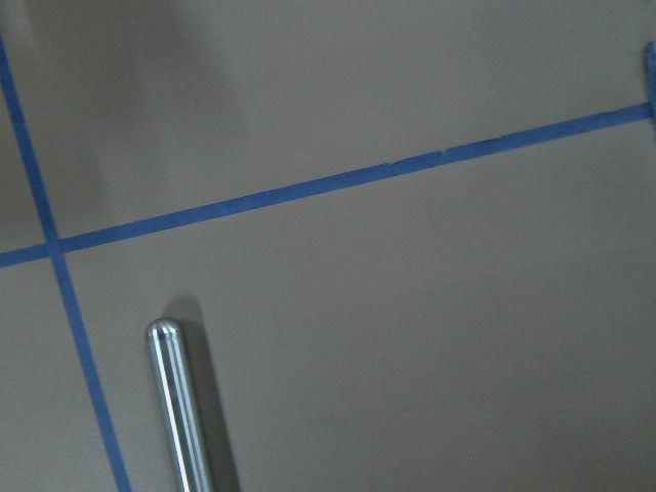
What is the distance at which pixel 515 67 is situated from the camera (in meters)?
0.293

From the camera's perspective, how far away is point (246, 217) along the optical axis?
1.023 feet

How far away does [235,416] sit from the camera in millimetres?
324

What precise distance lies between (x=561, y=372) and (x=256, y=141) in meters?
0.246

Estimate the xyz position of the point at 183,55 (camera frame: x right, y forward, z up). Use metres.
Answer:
(-0.093, 0.305, 0.124)

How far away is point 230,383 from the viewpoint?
32.2cm

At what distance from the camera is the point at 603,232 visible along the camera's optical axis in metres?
0.298

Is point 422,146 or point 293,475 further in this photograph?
point 293,475

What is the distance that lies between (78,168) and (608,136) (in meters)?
0.339

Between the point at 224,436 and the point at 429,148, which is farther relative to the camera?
the point at 224,436

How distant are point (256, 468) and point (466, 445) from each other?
14.2 centimetres

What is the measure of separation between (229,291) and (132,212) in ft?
0.271

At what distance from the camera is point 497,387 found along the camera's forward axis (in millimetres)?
310

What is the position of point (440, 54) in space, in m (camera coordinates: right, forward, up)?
(0.069, 0.295, 0.120)

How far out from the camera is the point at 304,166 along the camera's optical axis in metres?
0.306

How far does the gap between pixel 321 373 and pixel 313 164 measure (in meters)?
0.138

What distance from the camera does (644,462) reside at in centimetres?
30.8

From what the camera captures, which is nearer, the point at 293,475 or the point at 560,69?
the point at 560,69

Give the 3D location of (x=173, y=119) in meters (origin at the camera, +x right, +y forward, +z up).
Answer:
(-0.100, 0.309, 0.084)

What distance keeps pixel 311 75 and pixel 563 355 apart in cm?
24.1

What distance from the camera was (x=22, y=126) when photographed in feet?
1.035
